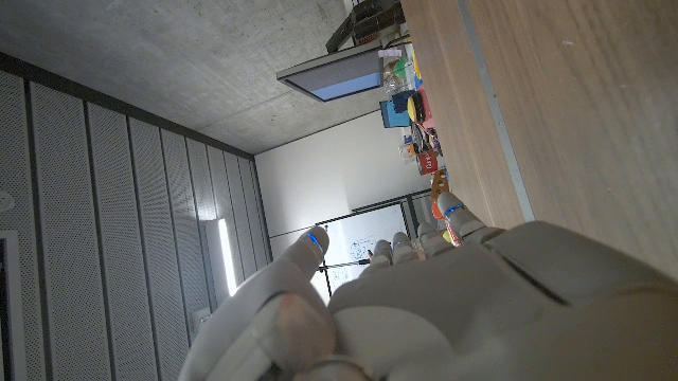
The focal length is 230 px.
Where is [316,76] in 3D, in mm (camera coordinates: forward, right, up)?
(904, -92, 444)

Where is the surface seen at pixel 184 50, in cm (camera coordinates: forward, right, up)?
(120.1, -79.5, 71.6)

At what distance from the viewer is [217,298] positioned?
1765mm

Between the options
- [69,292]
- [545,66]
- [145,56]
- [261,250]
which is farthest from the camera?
[261,250]

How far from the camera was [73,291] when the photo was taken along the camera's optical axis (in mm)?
1048

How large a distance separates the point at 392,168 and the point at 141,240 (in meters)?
1.961

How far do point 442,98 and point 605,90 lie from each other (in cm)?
30.6

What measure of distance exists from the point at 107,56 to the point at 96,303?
1.084 m

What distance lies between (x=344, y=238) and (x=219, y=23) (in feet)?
5.186

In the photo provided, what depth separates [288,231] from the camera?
253.5 cm

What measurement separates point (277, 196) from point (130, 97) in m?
1.414

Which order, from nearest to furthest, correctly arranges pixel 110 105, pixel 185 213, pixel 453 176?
pixel 453 176
pixel 110 105
pixel 185 213

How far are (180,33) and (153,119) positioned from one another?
2.526ft

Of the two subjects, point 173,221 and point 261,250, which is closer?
point 173,221

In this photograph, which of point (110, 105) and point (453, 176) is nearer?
point (453, 176)

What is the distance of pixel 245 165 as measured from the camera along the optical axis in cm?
249.6

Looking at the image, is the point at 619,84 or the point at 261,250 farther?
the point at 261,250

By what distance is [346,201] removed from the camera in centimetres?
236.8

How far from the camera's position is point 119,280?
121.9 centimetres

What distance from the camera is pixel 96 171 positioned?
1.238 meters

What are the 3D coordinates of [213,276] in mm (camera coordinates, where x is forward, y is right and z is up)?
(1783, -962, -521)

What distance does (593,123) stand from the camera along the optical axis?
13.6 centimetres

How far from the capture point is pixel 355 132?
7.869ft
